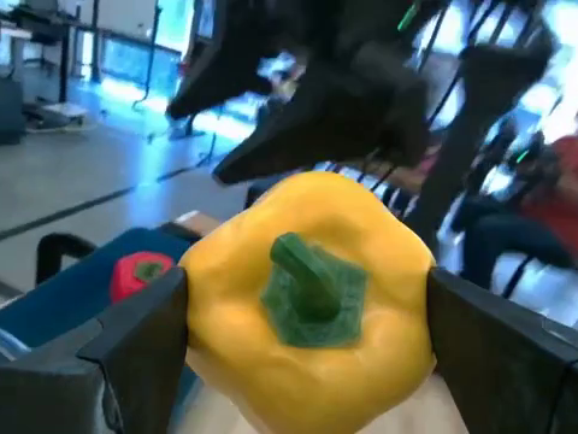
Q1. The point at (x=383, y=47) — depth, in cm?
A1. 21 cm

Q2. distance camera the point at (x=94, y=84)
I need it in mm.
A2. 4360 mm

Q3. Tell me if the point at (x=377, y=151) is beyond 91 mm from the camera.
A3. Yes

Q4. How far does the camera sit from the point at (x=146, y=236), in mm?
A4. 526 mm

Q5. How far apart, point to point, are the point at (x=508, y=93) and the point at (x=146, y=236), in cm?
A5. 48 cm

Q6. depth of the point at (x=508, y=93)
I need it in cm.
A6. 46 cm

